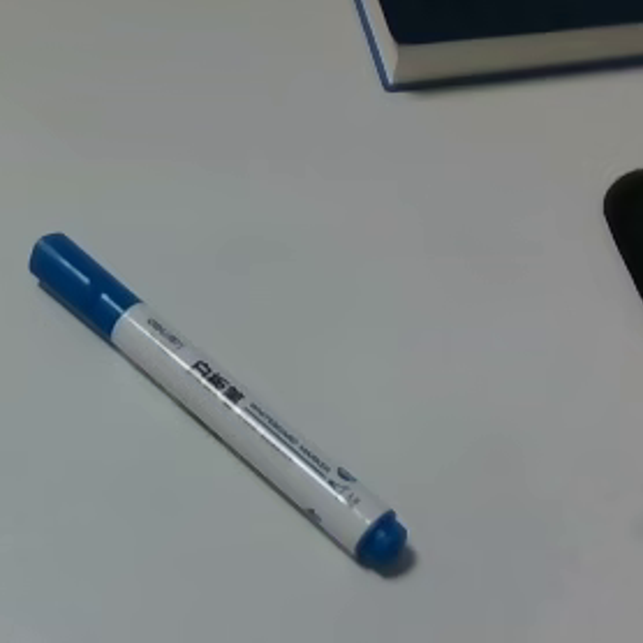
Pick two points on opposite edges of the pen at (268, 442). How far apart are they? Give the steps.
Actual span ~ 13.7 cm
Opposite edges: (40, 244), (398, 555)
Apparent span = sqrt((398 - 40)**2 + (555 - 244)**2) = 474 px
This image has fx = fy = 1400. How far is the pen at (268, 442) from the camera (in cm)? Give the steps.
Distance from the camera = focal length * actual span / apparent span = 1400 * 13.7 / 474 = 40.5 cm
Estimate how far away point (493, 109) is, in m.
0.464
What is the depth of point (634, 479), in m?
0.391
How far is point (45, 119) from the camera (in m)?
0.456
